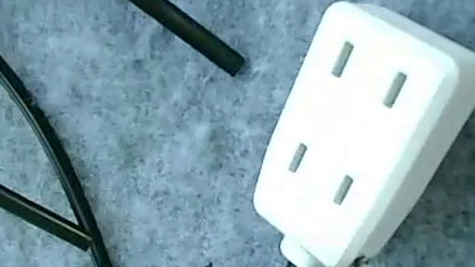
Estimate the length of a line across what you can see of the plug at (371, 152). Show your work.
Real size ≈ 3.1 cm
Opposite edges: (284, 109), (428, 180)
Apparent size = √((428 − 284)² + (180 − 109)²) = 161 px
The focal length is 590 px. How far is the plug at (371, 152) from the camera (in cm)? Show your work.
Depth = focal length × real size / apparent size = 590 × 3.1 / 161 = 11.4 cm
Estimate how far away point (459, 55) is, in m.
0.10
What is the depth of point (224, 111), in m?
0.14
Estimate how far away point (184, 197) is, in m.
0.15
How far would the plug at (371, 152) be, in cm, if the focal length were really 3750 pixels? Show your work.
Depth = focal length × real size / apparent size = 3750 × 3.1 / 161 = 72.2 cm
